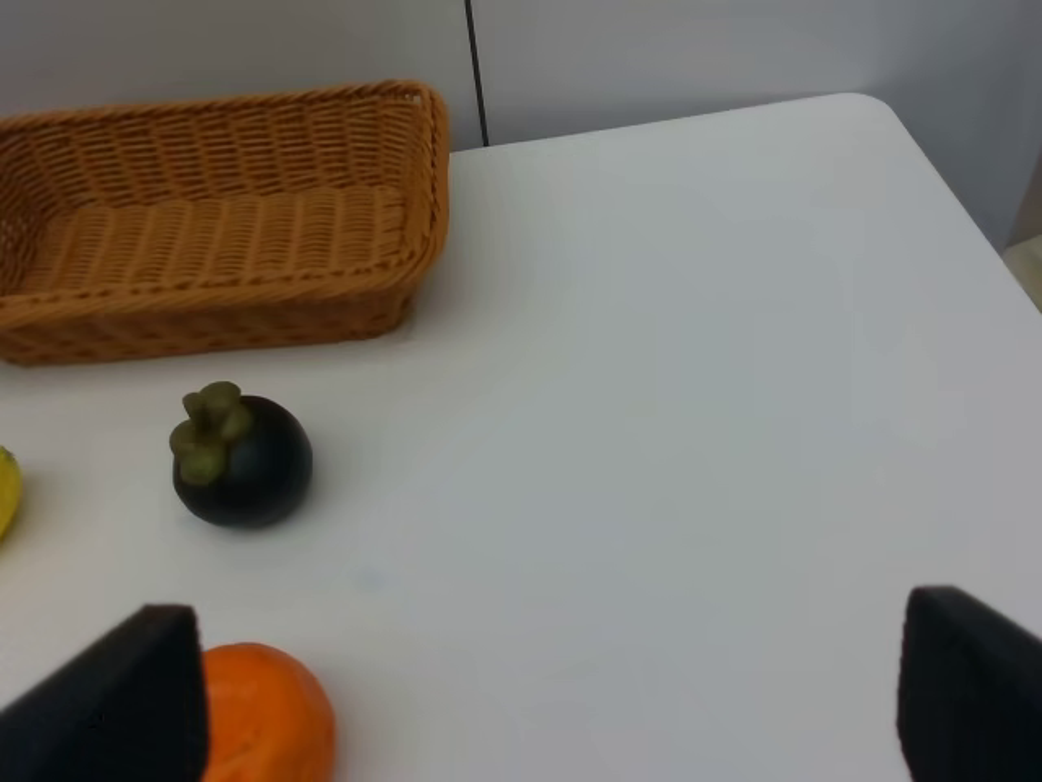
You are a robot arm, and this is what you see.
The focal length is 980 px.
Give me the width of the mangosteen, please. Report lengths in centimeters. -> Approx. 6.6 cm.
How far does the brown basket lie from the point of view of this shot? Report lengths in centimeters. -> Approx. 64.7 cm.
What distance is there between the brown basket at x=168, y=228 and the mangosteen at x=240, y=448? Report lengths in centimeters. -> Approx. 26.4 cm.
